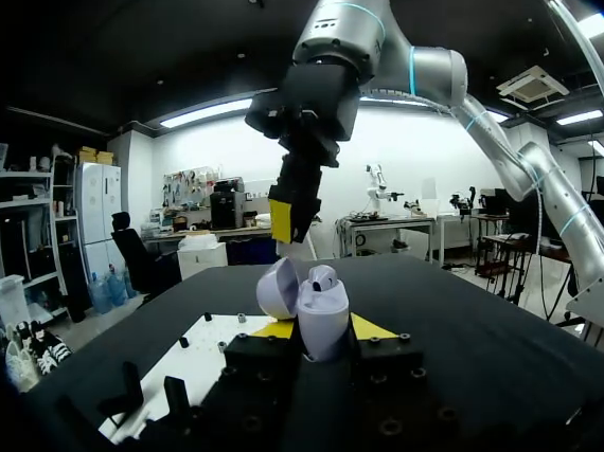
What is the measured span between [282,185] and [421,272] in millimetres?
433

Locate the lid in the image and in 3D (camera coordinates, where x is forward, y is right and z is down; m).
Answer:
(278, 288), at (0.106, -0.012, 0.030)

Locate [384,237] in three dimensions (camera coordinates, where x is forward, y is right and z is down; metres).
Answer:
(2.999, 1.151, 0.162)

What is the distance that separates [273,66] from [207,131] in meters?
1.477

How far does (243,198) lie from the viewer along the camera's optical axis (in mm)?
2894

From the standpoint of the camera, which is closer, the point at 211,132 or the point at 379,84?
the point at 379,84

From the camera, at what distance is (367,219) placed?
231.1cm

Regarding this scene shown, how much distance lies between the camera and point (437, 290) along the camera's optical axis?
0.354 metres

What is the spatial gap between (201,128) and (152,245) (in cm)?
209.4

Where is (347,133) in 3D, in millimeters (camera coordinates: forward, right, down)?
(203, 42, -91)

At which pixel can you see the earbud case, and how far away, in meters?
[322,324], 0.096 meters

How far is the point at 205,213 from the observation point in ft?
10.514

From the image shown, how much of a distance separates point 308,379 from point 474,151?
13.738 ft

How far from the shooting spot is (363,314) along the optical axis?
316 millimetres

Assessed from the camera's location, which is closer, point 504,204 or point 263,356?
point 263,356

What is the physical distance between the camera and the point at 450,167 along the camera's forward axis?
2888 millimetres

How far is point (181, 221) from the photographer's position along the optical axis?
3.179 m

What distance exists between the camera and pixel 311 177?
219 mm

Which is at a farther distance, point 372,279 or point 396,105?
point 396,105
